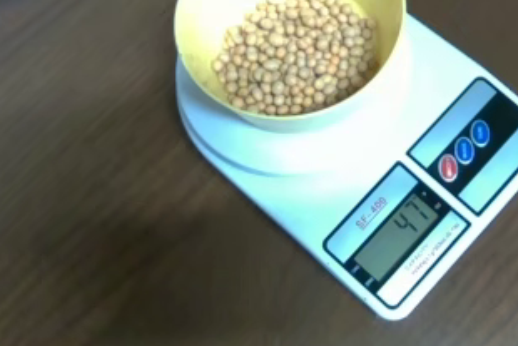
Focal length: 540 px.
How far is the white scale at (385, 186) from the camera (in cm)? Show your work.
Actual span: about 15.1 cm
Opposite edges: (270, 214), (432, 32)
Span in the image = sqrt((432 - 270)^2 + (214 - 32)^2) = 244 px
Depth = focal length * actual span / span in the image = 540 * 15.1 / 244 = 33.4 cm
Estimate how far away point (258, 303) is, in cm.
32.4
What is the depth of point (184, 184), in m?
0.348
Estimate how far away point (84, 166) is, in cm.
35.9
